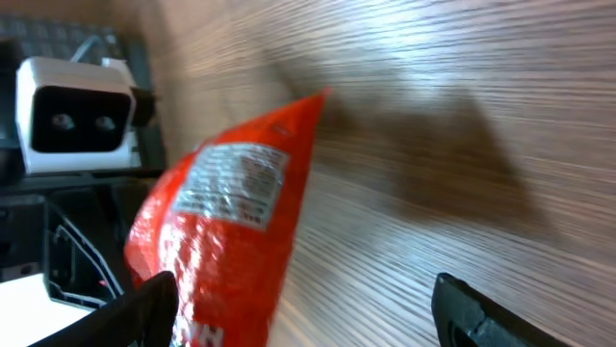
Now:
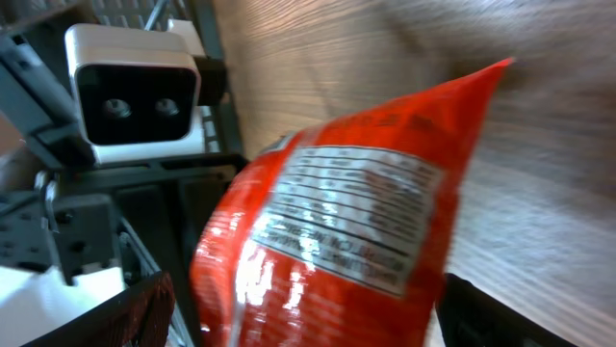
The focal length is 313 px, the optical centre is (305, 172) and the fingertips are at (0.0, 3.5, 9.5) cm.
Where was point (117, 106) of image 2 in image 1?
[63, 120]
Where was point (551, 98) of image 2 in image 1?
[376, 136]
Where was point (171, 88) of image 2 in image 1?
[110, 108]
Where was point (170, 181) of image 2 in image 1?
[103, 185]
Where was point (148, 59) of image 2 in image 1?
[94, 85]
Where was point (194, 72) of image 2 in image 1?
[130, 98]
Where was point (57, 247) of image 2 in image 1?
out of view
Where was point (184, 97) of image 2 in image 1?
[120, 116]
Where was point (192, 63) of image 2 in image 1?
[129, 91]
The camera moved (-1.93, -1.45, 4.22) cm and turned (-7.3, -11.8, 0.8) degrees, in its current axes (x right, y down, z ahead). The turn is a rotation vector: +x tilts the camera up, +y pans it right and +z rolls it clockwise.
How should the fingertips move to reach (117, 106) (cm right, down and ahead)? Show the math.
Same point in image 1: (63, 120)
Lens distortion: too large to triangulate
Estimated depth ~ 12.0 cm
Right of the camera = (x - centre x) * depth / focal length = (117 - 305) * 12.0 / 313 = -7.2 cm
Down from the camera = (y - centre y) * depth / focal length = (106 - 172) * 12.0 / 313 = -2.5 cm
Offset = (right, down, depth) - fingertips = (-7.2, -2.5, 12.0) - (0.0, 3.5, 9.5) = (-7.2, -6.0, 2.5) cm
Is that point where the fingertips would close? no
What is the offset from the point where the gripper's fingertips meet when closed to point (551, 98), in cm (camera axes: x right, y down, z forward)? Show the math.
Same point in image 1: (376, 136)
Lens distortion: small
Without the rotation = (376, 136) rotated by (7.3, 11.8, -0.8) degrees = (450, 89)
Parallax in x = 450 - 551 = -101 px
Pixels from centre = 450 - 305 = 145 px
Depth = (focal length * move right - pixels from centre * move ahead) / parallax = (313 * (-1.93) - 145 * 4.22) / (-101) = (-604.09 - 611.9) / (-101) = -1215.99 / (-101) = 12.0 cm
Right of the camera = (x - centre x) * depth / focal length = (551 - 305) * 12.0 / 313 = 9.4 cm
Down from the camera = (y - centre y) * depth / focal length = (98 - 172) * 12.0 / 313 = -2.8 cm
Offset = (right, down, depth) - fingertips = (9.4, -2.8, 12.0) - (0.0, 3.5, 9.5) = (9.4, -6.3, 2.5) cm
Is that point where the fingertips would close? no
